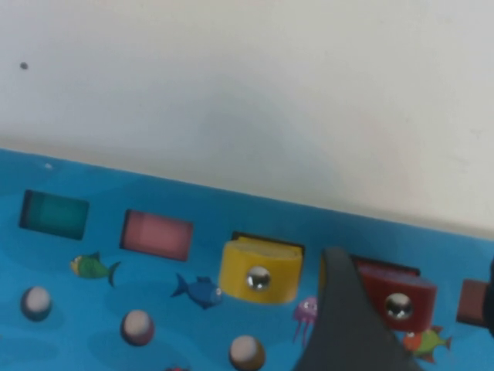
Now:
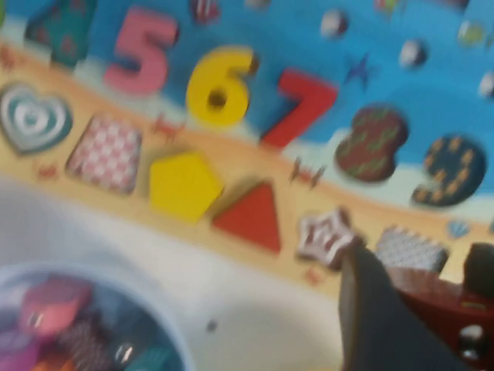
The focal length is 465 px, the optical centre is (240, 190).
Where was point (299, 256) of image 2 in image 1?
out of view
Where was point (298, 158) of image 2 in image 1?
out of view
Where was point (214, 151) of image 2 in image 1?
out of view
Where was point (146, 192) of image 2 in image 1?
out of view
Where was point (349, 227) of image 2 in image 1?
out of view
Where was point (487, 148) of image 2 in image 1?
out of view
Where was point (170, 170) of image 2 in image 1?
out of view
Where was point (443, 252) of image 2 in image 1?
out of view
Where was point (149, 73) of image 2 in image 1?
out of view
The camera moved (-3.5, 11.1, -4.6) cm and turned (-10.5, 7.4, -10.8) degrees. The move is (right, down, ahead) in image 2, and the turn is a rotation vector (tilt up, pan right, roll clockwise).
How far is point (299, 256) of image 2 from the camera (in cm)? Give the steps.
Same point in image 1: out of view, so can't triangulate
Estimated depth ~ 24.1 cm
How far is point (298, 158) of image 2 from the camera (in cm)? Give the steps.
Same point in image 1: out of view, so can't triangulate
Estimated depth ~ 23.3 cm
